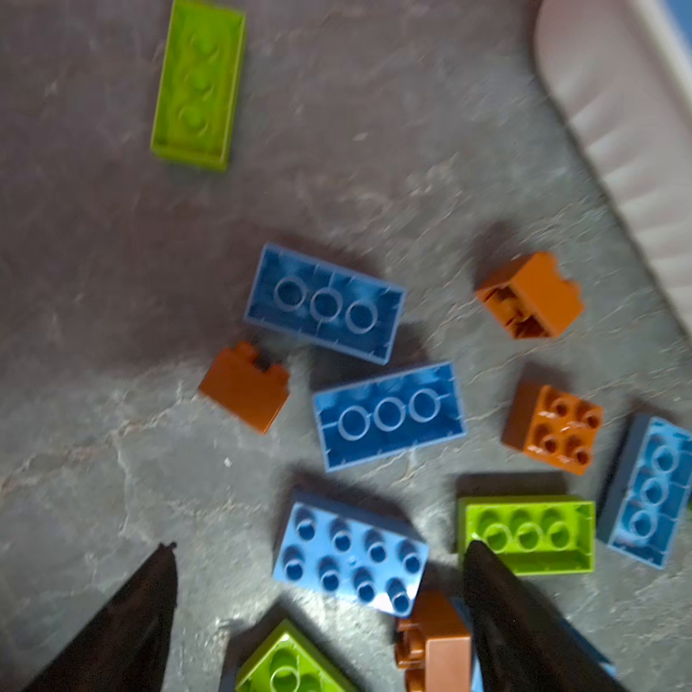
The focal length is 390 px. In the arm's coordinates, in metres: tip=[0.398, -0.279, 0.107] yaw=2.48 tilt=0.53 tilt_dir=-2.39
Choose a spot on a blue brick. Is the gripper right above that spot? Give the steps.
Blue brick: pixel (311, 299)
Going straight down, the gripper lands at: (298, 468)
Gap right in the image ≈ 0.004 m
Gap up in the image ≈ 0.073 m
Image right, in the arm's axes = (cos(yaw), sin(yaw)) = (cos(2.48), sin(2.48)) = (-0.789, 0.614)
Image up, in the arm's axes = (-sin(yaw), cos(yaw)) = (-0.614, -0.789)
Move = gap right × image right + gap up × image up = 0.004 × (-0.789, 0.614) + 0.073 × (-0.614, -0.789) = (-0.048, -0.055) m
Goal = tip + move = (0.398, -0.279) + (-0.048, -0.055) = (0.350, -0.334) m
Length of the move = √((-0.048)² + (-0.055)²) = 0.073 m
Lined up (within 0.02 m)? 0.073 ≥ 0.02, so no
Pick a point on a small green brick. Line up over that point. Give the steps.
Small green brick: pixel (538, 531)
Going straight down, the gripper lands at: (298, 468)
Gap right in the image ≈ 0.115 m
Gap up in the image ≈ -0.029 m
Image right, in the arm's axes = (cos(yaw), sin(yaw)) = (cos(2.48), sin(2.48)) = (-0.789, 0.614)
Image up, in the arm's axes = (-sin(yaw), cos(yaw)) = (-0.614, -0.789)
Move = gap right × image right + gap up × image up = 0.115 × (-0.789, 0.614) + (-0.029) × (-0.614, -0.789) = (-0.073, 0.093) m
Goal = tip + move = (0.398, -0.279) + (-0.073, 0.093) = (0.325, -0.186) m
Length of the move = √((-0.073)² + 0.093²) = 0.118 m
Lined up before the move (within 0.02 m)? 0.118 ≥ 0.02, so no
